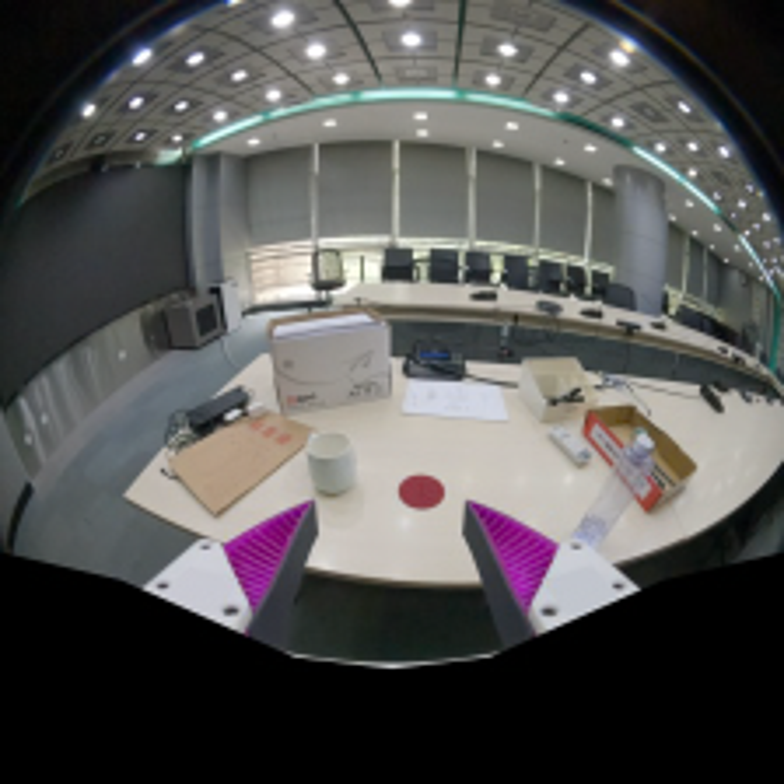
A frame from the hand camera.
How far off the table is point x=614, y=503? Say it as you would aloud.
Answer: one hundred thirty-seven millimetres
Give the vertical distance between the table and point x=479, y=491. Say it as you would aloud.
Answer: zero millimetres
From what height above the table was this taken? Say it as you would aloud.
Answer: four hundred fifty-one millimetres
